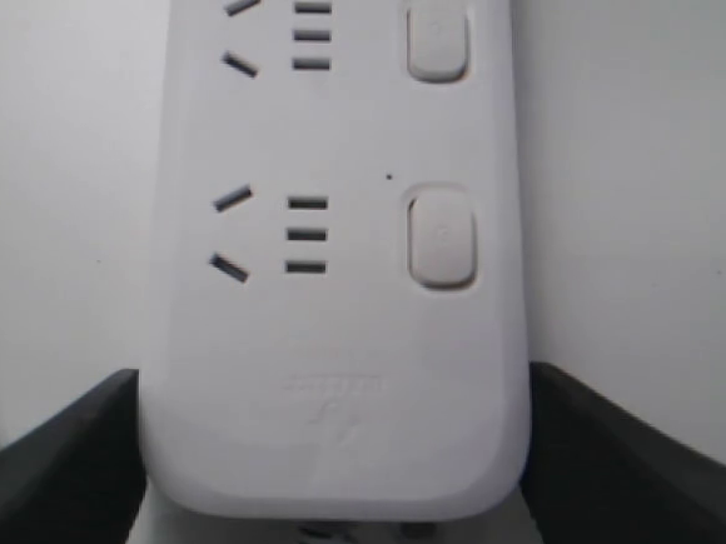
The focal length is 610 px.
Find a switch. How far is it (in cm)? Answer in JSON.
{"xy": [442, 218], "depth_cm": 11.3}
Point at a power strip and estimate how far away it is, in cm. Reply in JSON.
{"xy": [336, 362], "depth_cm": 10.6}
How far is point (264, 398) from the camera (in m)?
0.104
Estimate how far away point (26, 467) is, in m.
0.082
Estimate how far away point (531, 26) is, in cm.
16.2
